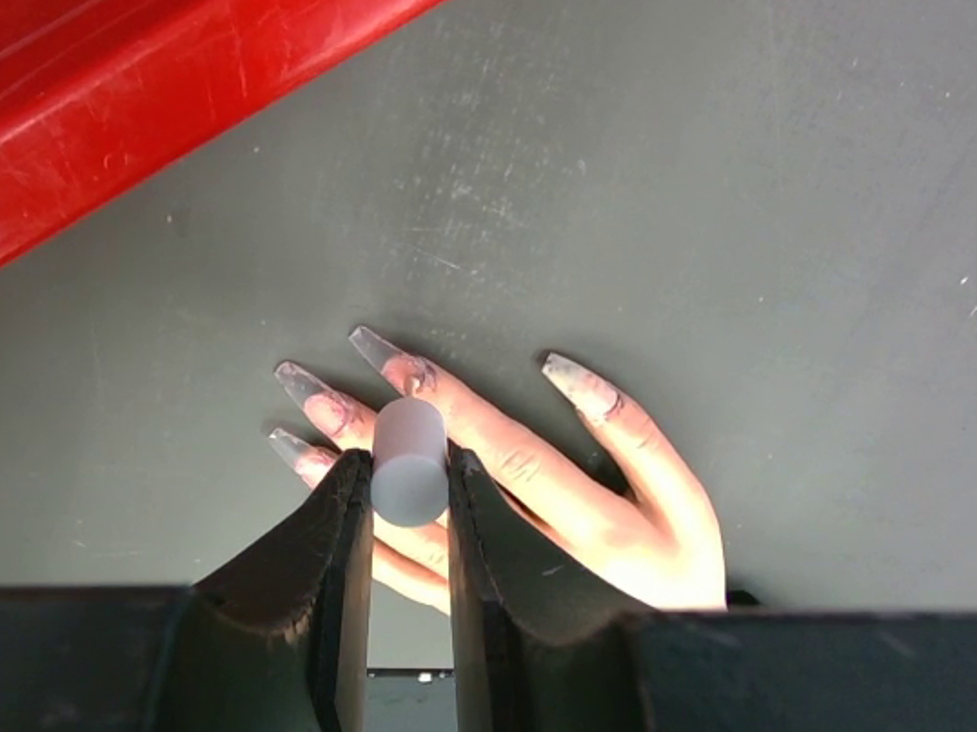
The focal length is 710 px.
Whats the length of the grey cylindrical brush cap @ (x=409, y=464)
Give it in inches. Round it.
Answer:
Roughly 1 in
